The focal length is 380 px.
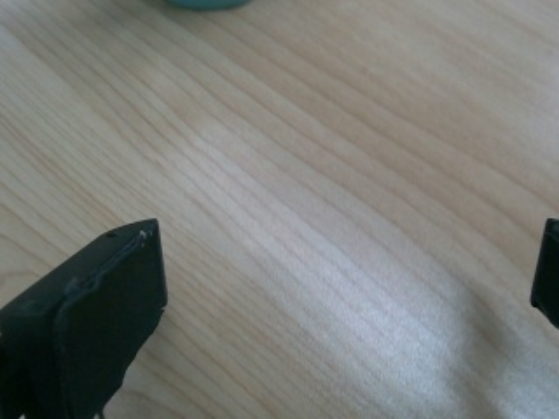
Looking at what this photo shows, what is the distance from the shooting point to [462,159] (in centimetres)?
13.0

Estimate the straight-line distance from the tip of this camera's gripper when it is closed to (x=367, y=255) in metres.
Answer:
0.014

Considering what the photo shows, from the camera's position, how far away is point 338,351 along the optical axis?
10.6 centimetres

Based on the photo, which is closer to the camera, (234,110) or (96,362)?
(96,362)

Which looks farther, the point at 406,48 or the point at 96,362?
the point at 406,48

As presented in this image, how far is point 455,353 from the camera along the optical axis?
10.2 centimetres

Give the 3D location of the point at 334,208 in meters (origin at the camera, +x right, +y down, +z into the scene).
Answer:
(0.019, 0.000, 0.126)

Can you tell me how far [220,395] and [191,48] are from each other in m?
0.139

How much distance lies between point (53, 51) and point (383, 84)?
0.472 ft

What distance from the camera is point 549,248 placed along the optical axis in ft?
0.247

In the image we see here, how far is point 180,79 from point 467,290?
0.440ft

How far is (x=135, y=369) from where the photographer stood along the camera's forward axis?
10.9 centimetres

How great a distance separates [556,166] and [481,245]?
0.044m

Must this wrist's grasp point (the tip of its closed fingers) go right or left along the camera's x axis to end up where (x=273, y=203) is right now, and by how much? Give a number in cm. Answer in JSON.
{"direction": "left", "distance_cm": 2.1}

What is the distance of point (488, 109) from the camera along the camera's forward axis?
0.140 metres

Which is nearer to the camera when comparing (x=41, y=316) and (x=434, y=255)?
(x=41, y=316)

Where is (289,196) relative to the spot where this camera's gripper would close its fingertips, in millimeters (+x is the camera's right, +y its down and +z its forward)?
(-16, -11, 19)

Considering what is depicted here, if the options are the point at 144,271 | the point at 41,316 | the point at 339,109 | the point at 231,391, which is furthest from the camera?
the point at 339,109

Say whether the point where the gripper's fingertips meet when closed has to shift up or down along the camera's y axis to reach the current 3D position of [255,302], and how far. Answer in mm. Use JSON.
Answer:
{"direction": "down", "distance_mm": 21}

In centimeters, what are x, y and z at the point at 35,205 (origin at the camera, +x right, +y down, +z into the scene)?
(-8.3, -0.2, 13.7)

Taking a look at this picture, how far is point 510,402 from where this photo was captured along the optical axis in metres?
0.095

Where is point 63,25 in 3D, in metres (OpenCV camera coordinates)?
(-0.098, -0.085, 0.183)

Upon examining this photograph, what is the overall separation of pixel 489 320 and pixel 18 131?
0.587 ft

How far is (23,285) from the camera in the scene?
0.124m

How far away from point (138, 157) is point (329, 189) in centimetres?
7.0

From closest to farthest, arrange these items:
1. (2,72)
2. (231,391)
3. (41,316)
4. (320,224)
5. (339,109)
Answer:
(41,316), (231,391), (320,224), (339,109), (2,72)

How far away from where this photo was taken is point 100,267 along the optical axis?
0.070m
